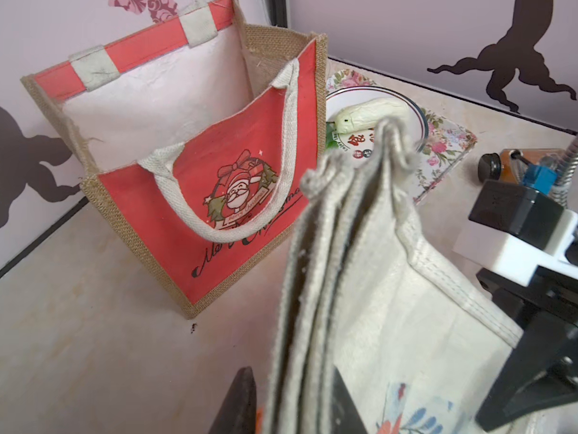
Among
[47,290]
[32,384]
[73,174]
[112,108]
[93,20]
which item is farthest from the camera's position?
[73,174]

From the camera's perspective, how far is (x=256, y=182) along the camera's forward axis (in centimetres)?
38.5

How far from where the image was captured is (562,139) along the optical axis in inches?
20.96

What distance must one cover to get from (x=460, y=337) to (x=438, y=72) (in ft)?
2.099

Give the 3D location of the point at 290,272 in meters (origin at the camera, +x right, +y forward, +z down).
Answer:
(0.000, 0.087, 0.014)

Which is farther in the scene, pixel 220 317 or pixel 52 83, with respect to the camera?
pixel 220 317

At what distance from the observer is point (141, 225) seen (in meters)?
0.279

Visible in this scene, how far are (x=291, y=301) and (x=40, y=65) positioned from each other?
56.2 centimetres

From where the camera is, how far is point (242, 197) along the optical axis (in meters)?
0.386

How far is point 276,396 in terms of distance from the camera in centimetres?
7.3

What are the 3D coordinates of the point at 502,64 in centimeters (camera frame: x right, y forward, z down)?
(39.6, 59.6, -26.7)

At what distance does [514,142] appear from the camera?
21.04 inches

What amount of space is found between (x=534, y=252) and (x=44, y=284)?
56.1 centimetres

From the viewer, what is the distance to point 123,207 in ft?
0.837

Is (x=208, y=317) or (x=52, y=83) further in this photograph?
(x=208, y=317)

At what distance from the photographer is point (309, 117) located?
36.6 centimetres

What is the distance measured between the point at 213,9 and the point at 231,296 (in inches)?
13.32

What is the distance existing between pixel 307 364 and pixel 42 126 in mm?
581

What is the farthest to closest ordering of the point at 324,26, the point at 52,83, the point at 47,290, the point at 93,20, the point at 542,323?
the point at 324,26 > the point at 93,20 > the point at 47,290 > the point at 52,83 > the point at 542,323

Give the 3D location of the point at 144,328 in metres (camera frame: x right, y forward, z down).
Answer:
(-0.186, 0.412, 0.133)

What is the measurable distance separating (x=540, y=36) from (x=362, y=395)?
661mm

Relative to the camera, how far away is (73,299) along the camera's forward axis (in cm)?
43.8

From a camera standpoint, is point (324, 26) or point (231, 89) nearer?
point (231, 89)
